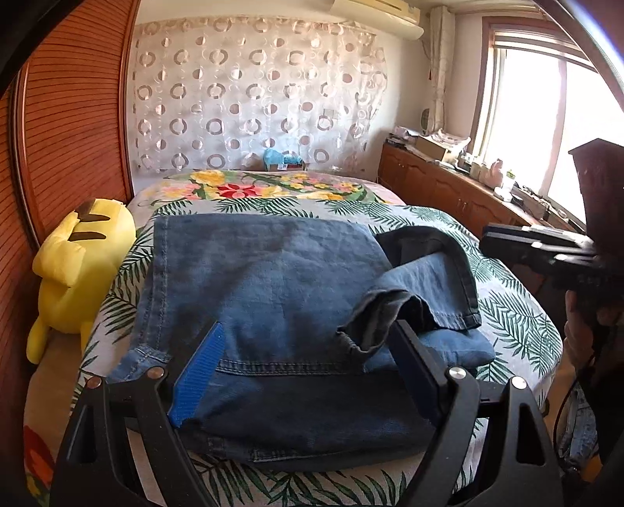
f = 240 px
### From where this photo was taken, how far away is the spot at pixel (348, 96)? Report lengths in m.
Estimated at 1.731 metres.

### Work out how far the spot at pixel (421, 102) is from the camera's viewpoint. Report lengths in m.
1.854 metres or so.

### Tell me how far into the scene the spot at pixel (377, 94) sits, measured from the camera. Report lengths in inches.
Depth: 69.0 inches.

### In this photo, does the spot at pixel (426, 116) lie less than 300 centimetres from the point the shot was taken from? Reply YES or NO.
YES.

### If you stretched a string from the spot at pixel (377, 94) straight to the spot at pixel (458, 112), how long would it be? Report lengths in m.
About 0.760 metres.

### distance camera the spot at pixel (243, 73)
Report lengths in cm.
About 144.1 centimetres.

